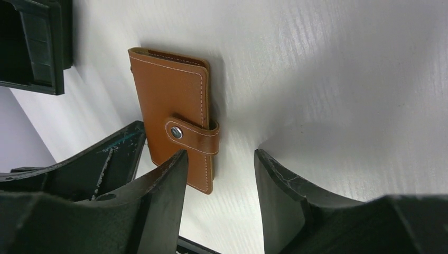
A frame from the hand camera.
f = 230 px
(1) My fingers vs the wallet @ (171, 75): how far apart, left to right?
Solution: Left 3 centimeters
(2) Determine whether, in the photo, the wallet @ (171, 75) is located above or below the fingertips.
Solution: Above
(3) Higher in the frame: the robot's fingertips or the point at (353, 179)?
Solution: The robot's fingertips
